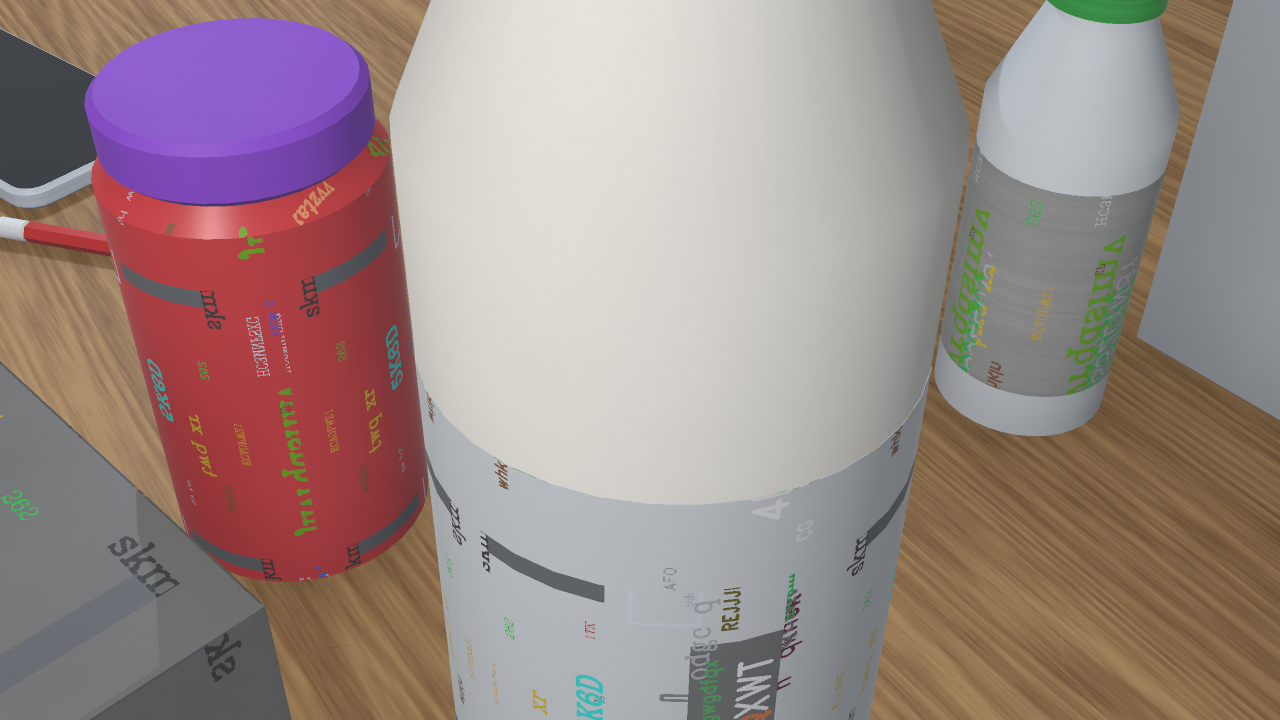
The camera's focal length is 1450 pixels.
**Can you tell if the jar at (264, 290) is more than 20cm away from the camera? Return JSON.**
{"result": true}

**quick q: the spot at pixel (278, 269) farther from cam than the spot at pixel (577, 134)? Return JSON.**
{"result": true}

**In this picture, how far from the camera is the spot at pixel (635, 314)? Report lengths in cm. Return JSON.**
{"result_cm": 16.6}

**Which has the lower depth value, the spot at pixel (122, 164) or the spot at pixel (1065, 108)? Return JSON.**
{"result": "spot at pixel (122, 164)"}

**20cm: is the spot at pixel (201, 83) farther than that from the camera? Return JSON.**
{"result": true}

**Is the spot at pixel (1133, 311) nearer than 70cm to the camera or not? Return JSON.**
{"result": true}

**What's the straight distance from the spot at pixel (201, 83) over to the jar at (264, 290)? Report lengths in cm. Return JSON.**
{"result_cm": 4.6}

